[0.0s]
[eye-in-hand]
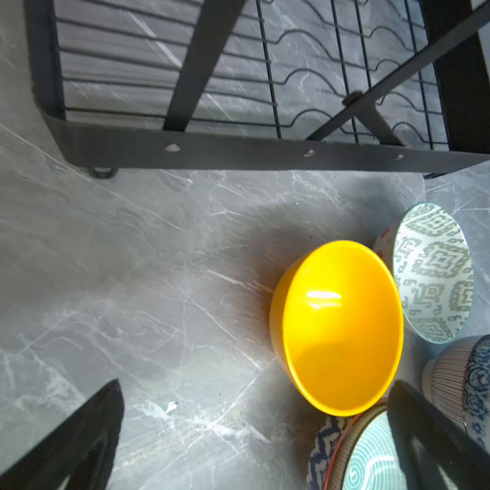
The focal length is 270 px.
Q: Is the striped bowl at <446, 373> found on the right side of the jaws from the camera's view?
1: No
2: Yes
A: 2: Yes
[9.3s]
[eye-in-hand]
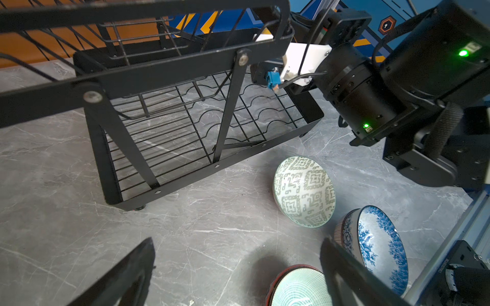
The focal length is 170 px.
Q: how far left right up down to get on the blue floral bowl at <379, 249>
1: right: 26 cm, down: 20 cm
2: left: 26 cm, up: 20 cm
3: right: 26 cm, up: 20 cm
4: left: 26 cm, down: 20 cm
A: 1: right: 26 cm, down: 20 cm
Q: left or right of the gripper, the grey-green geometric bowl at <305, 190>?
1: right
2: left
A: 1: right
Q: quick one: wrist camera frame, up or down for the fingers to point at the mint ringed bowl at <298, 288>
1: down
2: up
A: 1: down
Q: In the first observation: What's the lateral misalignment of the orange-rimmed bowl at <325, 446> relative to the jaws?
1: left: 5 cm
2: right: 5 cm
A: 2: right: 5 cm
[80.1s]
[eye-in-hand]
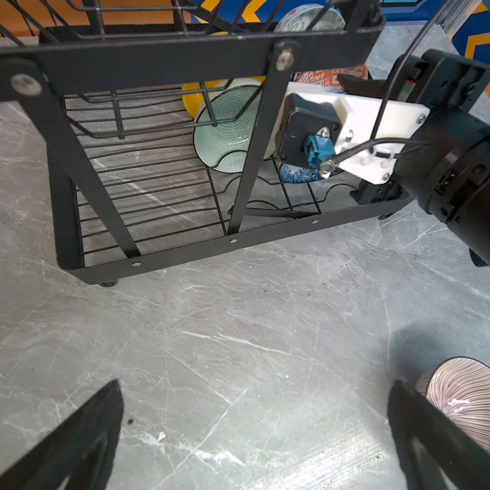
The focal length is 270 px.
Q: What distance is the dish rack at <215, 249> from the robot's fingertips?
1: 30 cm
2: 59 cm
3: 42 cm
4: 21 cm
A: 4: 21 cm
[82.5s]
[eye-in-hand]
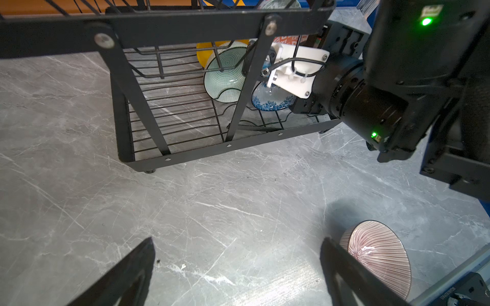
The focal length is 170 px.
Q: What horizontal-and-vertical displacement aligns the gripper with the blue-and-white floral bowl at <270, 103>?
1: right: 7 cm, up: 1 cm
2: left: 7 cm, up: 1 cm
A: 1: right: 7 cm, up: 1 cm
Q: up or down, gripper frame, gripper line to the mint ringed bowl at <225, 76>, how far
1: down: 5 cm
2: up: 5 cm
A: 2: up: 5 cm
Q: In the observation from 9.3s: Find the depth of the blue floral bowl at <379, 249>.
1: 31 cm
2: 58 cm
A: 1: 31 cm
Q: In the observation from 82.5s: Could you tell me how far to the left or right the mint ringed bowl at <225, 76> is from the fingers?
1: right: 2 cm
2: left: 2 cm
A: 2: left: 2 cm
